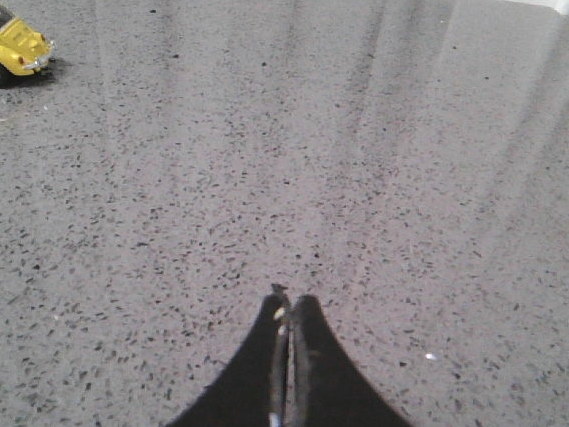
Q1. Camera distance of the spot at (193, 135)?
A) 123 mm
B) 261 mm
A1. B

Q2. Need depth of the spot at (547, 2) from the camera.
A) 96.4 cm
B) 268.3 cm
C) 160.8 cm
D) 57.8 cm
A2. D

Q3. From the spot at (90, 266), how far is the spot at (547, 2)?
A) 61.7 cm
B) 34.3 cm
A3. A

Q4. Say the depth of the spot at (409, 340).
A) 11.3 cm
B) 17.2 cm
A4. B

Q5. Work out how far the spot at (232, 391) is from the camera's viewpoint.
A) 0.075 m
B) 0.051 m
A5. A

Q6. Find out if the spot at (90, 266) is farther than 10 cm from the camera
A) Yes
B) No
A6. A

